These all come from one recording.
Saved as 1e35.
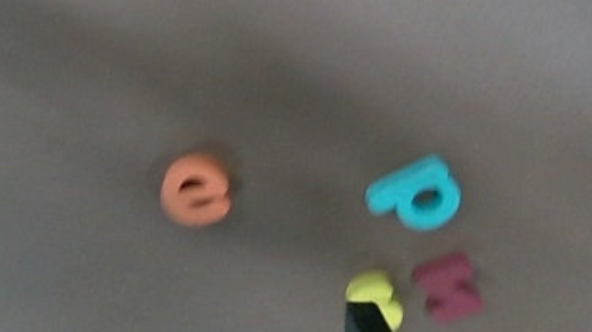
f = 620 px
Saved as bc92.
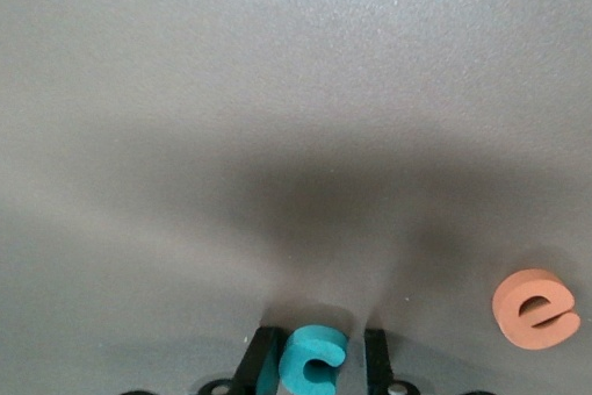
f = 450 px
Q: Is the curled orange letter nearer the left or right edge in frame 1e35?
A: left
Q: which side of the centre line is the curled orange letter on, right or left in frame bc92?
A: right
